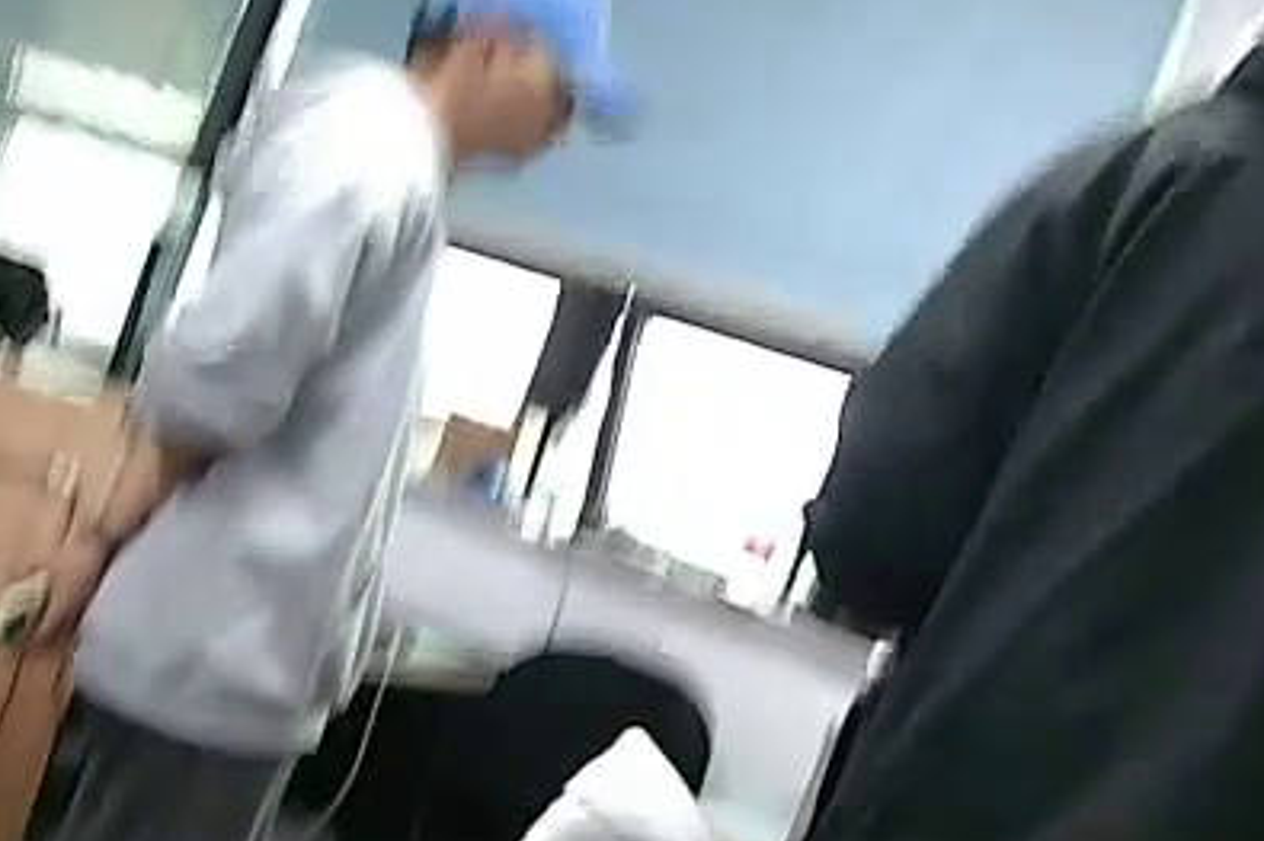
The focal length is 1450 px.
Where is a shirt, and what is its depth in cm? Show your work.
Pixel: (228, 628)
Edge pixels: (202, 743), (350, 65)
Apparent size = √((350 - 202)² + (743 - 65)²) = 694 px
Actual size ≈ 54.7 cm
Depth = focal length · actual size / apparent size = 1450 · 54.7 / 694 = 114.3 cm
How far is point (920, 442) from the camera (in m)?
0.82
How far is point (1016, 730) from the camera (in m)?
0.74
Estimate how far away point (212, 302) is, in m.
1.06
